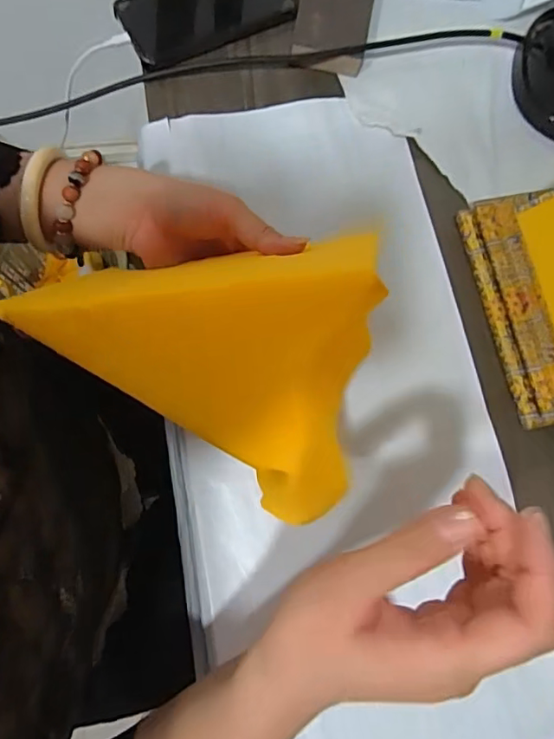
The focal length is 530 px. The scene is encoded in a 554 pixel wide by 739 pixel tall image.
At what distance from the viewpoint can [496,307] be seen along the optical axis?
18.96 inches

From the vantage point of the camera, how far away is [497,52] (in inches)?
20.78

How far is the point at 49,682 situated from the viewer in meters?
0.267

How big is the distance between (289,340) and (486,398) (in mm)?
293

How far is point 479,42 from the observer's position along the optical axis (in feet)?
1.721

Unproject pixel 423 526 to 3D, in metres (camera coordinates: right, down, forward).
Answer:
(0.061, 0.066, 0.236)

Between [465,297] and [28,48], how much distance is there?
56.3cm

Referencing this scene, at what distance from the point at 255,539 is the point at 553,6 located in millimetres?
580

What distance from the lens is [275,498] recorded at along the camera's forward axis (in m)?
0.310

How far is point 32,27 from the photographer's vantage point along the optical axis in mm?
567

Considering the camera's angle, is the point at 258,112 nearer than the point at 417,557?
No

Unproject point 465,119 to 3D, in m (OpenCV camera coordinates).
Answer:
(0.177, -0.241, 0.527)

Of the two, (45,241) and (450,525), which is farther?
(45,241)

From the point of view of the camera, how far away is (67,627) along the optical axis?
11.21 inches

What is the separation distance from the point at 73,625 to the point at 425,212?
43.9 centimetres

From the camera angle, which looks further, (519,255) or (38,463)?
(519,255)

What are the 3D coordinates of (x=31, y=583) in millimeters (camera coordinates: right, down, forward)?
(-130, 112, 270)

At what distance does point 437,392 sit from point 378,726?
265 millimetres

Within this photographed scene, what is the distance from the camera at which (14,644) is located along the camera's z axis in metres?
0.250

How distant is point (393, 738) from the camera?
1.382 feet

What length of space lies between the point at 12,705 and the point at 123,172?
33.2cm

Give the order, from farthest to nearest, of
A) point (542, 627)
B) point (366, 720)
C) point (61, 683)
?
point (366, 720) → point (61, 683) → point (542, 627)

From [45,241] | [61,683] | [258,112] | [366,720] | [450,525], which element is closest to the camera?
[450,525]
